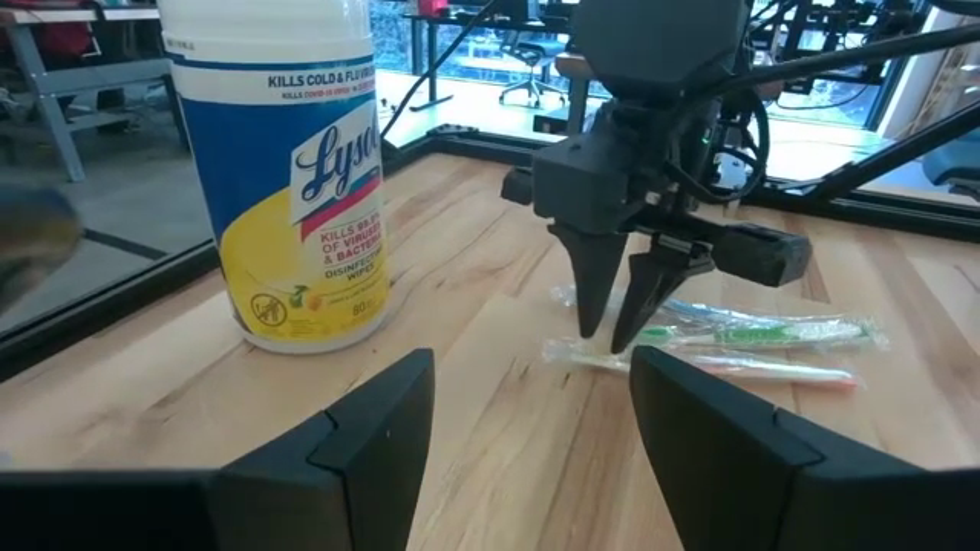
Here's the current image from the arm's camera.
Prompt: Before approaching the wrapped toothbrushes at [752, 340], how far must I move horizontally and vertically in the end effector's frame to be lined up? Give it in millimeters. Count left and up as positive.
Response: [-180, -110]

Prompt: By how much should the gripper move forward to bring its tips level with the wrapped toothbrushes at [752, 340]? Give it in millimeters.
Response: 230

